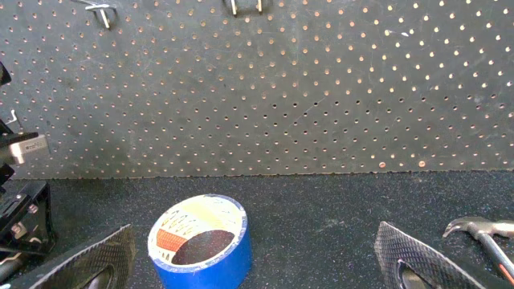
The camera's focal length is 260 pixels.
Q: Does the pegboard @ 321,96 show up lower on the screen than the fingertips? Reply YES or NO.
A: NO.
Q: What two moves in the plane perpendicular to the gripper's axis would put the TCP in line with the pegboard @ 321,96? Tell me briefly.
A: Move 7.5 centimeters right and 2.3 centimeters down.
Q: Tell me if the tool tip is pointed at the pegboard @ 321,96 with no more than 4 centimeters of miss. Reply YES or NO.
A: NO
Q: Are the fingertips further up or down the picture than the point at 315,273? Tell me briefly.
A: The fingertips are further up in the picture.
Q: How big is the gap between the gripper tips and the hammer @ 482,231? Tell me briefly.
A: Straight-line range from the fingertips to the hammer @ 482,231: 26.6 centimeters.
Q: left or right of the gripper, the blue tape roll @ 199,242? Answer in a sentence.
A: Compared with the jaws, the blue tape roll @ 199,242 is off to the left.
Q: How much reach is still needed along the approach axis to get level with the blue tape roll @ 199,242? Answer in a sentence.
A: The forward offset of the blue tape roll @ 199,242 from the gripper's fingertips along the gripper's axis is 12.9 centimeters.
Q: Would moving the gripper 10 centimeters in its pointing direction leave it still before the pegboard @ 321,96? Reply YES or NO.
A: YES
